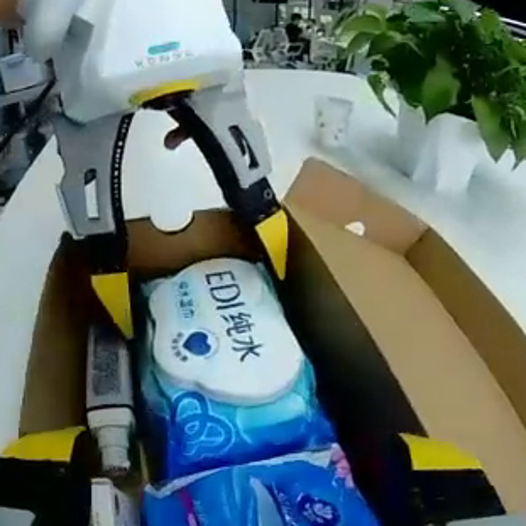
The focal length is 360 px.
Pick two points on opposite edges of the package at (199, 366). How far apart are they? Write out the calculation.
True span ≈ 8.4 cm
Edges: (141, 379), (298, 346)
Span in the image = √((298 - 141)² + (379 - 346)²) = 160 px
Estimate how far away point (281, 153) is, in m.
0.555
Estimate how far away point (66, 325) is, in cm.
18.9
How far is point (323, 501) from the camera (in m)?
0.125
